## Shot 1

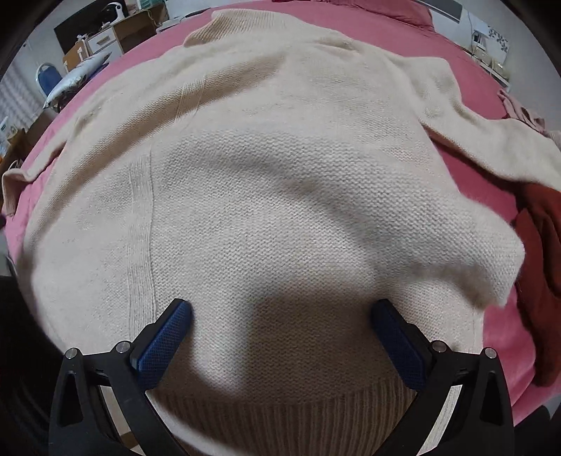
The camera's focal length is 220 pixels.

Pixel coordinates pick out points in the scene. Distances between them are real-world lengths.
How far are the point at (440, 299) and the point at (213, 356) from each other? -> about 5.1 inches
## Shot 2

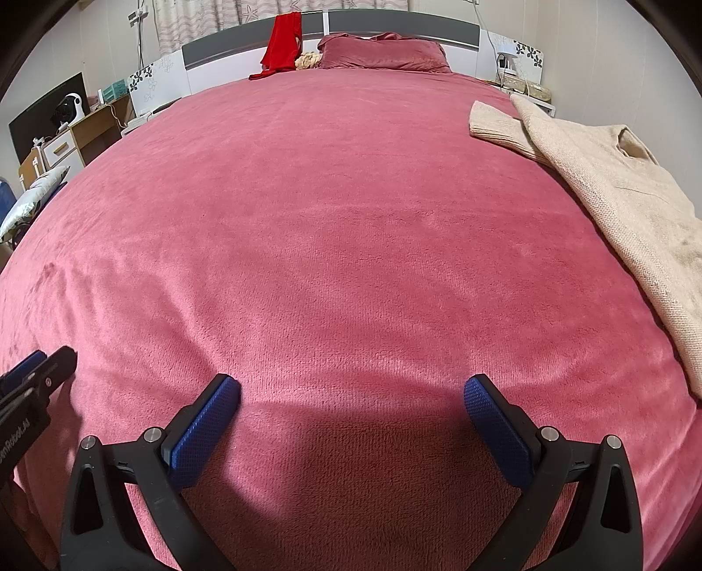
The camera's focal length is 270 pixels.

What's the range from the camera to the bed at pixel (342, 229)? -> about 6.4 inches
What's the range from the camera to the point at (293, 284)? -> about 5.4 inches
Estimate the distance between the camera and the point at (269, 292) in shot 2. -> about 5.3 inches
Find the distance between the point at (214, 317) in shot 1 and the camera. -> about 4.2 inches
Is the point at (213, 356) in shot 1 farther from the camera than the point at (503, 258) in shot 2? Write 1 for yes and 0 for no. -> 0
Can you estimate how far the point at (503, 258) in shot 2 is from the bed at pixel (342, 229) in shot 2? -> about 4.0 inches
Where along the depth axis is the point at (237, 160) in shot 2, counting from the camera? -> about 9.2 inches
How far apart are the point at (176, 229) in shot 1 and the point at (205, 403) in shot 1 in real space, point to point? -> about 4.1 inches
